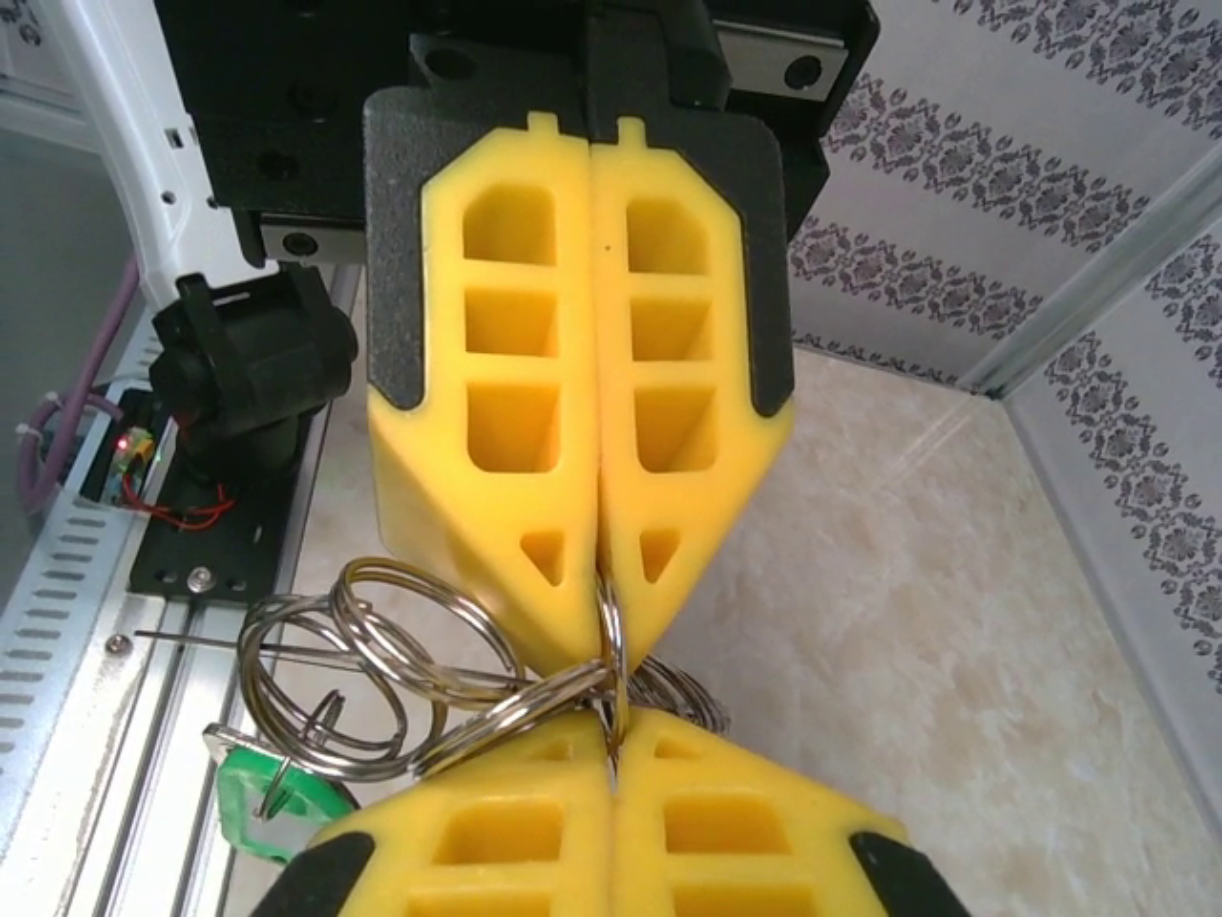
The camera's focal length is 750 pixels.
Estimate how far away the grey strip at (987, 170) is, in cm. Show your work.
True size ~ 6.7 cm
Opposite edges: (972, 206), (1002, 136)
Apparent size = sqrt((1002 - 972)**2 + (206 - 136)**2) = 76 px
Depth = focal length * true size / apparent size = 750 * 6.7 / 76 = 66.1 cm
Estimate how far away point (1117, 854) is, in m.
0.542
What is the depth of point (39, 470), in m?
0.413
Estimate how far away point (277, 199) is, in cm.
12.0
